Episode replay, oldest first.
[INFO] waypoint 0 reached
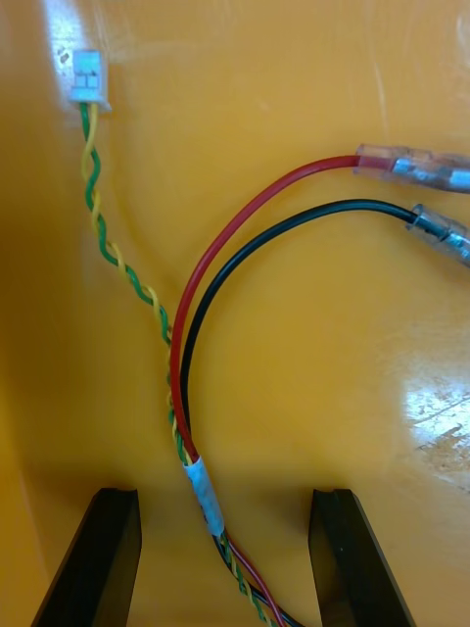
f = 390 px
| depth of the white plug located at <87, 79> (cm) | 6 |
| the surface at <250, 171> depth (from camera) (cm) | 7 |
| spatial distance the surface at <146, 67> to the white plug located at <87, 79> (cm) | 1 |
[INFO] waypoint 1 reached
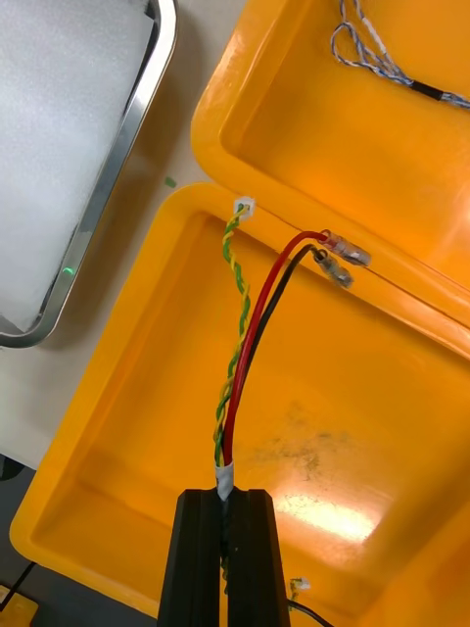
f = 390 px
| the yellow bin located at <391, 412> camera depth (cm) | 30 |
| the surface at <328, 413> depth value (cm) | 30 |
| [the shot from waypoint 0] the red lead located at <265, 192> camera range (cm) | 7 |
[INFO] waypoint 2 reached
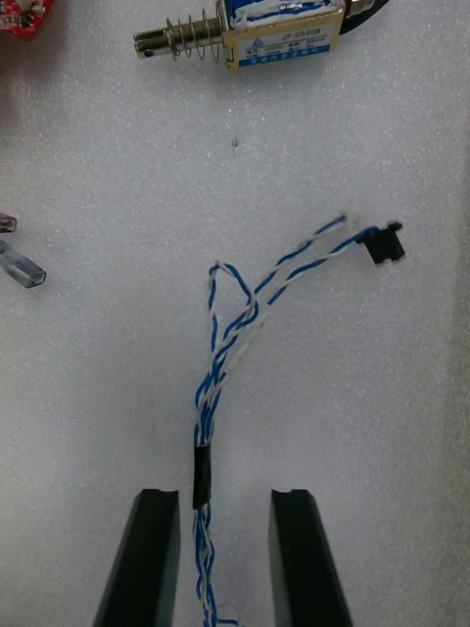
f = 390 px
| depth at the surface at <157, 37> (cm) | 10 |
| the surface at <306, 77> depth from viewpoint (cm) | 11 |
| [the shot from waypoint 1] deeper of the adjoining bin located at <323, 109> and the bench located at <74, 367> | bench |
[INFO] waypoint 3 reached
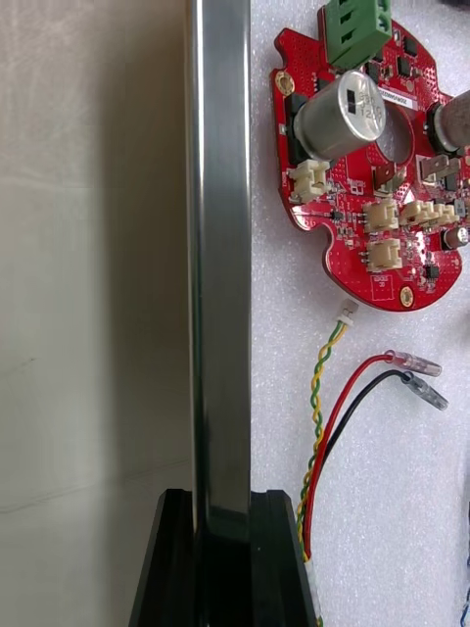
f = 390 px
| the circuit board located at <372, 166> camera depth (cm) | 16 |
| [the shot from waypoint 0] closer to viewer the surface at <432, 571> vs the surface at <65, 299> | surface at <65, 299> |
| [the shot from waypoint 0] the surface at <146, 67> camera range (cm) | 6 |
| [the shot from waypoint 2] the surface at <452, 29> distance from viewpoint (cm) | 11 |
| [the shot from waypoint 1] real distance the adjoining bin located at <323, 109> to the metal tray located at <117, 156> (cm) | 13 |
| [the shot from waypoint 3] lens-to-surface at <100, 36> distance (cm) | 11 |
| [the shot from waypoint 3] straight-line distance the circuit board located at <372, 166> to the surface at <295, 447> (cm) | 12 |
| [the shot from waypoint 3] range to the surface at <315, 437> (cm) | 17 |
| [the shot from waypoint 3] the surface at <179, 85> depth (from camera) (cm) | 12 |
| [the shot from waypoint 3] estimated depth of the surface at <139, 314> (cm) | 12 |
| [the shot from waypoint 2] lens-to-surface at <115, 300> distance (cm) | 12 |
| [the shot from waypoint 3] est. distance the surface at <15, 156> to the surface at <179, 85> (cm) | 5 |
